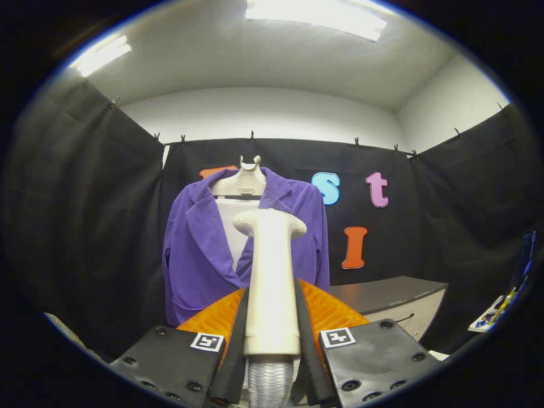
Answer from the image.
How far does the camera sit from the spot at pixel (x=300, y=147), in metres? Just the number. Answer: 1.35
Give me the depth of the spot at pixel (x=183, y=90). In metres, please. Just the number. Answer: 2.11
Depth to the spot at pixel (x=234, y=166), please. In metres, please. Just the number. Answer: 1.29
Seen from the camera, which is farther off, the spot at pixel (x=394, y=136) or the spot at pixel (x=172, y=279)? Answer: spot at pixel (x=394, y=136)
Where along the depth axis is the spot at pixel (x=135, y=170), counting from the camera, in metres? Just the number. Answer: 0.93
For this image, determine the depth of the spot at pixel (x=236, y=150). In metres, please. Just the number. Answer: 1.34
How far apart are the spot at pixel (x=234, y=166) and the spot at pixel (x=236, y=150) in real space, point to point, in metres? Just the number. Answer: 0.17
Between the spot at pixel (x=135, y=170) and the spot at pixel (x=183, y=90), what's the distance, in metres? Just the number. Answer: 2.20
